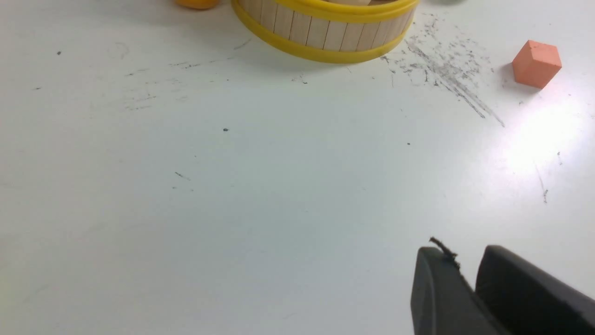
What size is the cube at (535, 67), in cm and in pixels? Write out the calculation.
Real size: about 4.8 cm
Edge pixels: (531, 85), (542, 43)
Size in the image = sqrt((542 - 531)^2 + (85 - 43)^2) = 43 px
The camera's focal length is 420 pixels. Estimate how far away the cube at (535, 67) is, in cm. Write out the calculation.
Distance from the camera = focal length * real size / size in the image = 420 * 4.8 / 43 = 46.9 cm
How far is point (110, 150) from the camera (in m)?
0.356
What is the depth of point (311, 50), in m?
0.446
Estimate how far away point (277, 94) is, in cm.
42.1
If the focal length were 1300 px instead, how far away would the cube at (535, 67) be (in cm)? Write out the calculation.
Distance from the camera = focal length * real size / size in the image = 1300 * 4.8 / 43 = 145.1 cm
